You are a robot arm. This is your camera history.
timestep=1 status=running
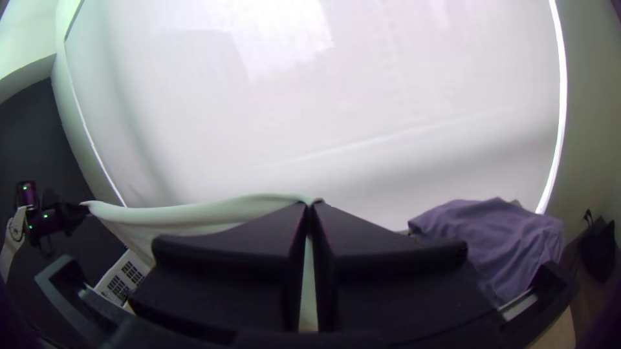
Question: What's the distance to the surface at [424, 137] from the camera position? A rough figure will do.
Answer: 0.47 m

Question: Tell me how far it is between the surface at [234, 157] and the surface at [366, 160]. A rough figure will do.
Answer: 0.35 m

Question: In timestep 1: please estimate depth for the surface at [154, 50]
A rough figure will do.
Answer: 0.48 m

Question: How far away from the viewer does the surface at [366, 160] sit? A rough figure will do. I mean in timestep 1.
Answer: 0.52 m

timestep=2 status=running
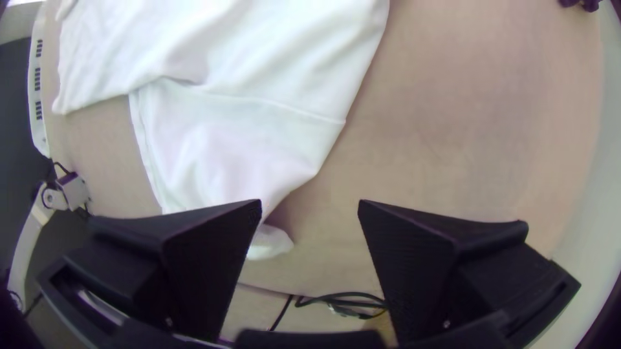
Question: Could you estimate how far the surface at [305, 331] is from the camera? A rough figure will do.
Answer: 0.29 m

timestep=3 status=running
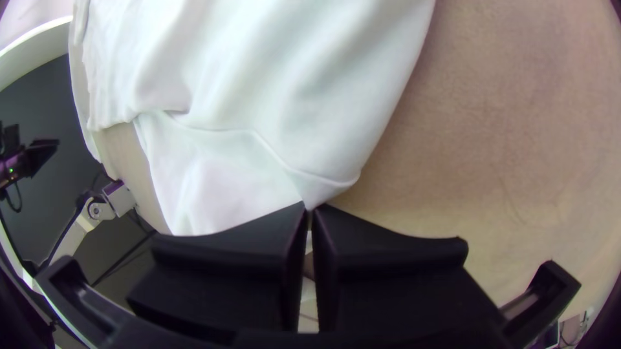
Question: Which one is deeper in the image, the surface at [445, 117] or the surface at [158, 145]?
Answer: The surface at [158, 145]

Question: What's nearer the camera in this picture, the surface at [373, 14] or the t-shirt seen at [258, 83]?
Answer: The surface at [373, 14]

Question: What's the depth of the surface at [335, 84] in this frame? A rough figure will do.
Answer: 0.08 m

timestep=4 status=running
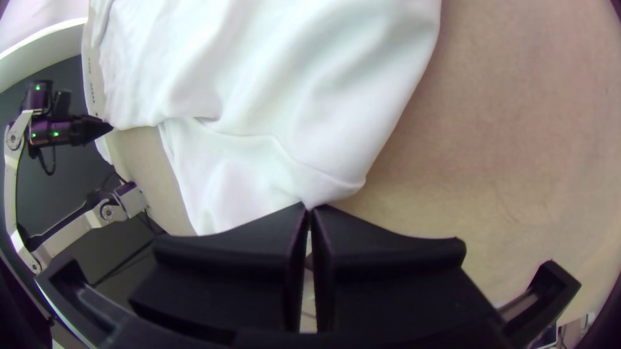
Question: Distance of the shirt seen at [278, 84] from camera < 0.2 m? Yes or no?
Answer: Yes

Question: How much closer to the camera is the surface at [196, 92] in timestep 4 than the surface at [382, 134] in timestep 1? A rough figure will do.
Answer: 0.36 m

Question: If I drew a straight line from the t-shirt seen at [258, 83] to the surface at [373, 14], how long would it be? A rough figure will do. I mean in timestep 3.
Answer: 0.06 m

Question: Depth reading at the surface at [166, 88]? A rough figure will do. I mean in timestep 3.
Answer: 0.11 m

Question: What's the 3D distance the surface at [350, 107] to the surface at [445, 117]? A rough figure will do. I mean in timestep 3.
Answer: 0.04 m

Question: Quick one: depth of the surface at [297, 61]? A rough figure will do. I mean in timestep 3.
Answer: 0.08 m

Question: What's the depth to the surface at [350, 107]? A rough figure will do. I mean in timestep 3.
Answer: 0.08 m

